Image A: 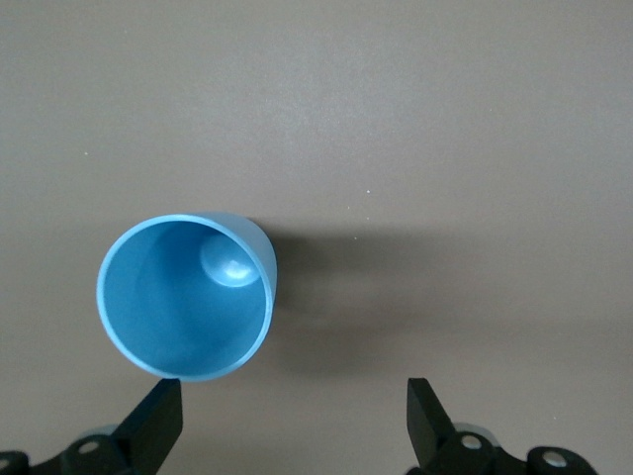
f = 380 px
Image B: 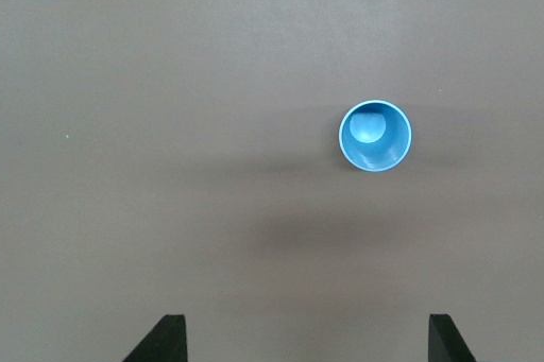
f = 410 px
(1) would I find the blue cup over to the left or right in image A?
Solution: left
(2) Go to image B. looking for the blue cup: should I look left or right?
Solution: right
